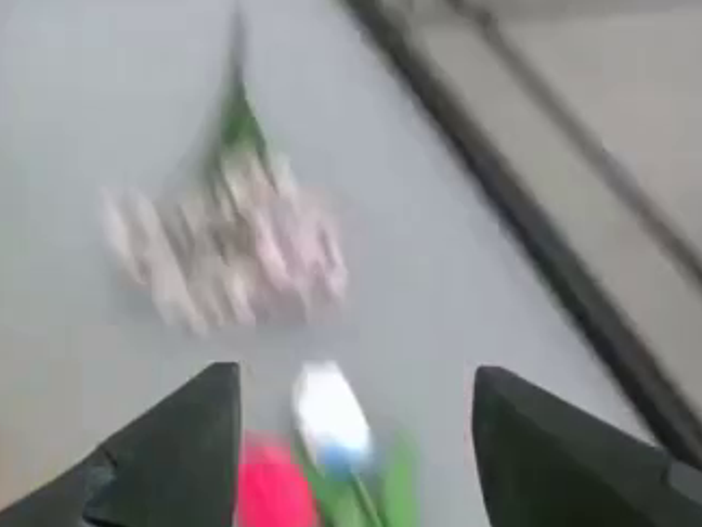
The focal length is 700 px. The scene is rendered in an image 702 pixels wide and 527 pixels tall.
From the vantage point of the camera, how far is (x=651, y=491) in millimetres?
67

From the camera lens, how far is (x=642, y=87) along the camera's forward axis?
222.5 centimetres

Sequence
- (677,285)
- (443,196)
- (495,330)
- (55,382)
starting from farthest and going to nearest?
1. (677,285)
2. (443,196)
3. (495,330)
4. (55,382)

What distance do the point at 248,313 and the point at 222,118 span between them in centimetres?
16.4

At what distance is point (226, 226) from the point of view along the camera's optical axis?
0.38 metres

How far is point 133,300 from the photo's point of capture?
37.5cm

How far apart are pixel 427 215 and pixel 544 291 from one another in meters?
0.09

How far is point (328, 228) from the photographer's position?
15.12 inches

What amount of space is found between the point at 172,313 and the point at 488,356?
0.18 m

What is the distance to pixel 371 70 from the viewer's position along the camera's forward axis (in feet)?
1.79

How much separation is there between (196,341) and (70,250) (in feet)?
0.30

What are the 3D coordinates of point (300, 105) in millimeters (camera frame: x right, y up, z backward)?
(-37, 114, -504)

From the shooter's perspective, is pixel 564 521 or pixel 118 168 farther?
pixel 118 168

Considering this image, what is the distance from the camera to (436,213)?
1.514ft

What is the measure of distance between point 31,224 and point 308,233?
162 millimetres

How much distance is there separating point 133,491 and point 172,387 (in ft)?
0.97

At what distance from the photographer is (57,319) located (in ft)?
1.17

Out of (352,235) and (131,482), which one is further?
(352,235)

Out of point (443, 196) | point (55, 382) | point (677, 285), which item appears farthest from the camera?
point (677, 285)

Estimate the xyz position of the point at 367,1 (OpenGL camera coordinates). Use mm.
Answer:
(13, 217, -582)

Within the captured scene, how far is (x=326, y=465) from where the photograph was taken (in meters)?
0.32

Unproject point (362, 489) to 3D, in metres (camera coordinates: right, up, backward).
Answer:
(0.005, -0.105, -0.326)

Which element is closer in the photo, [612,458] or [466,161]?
[612,458]
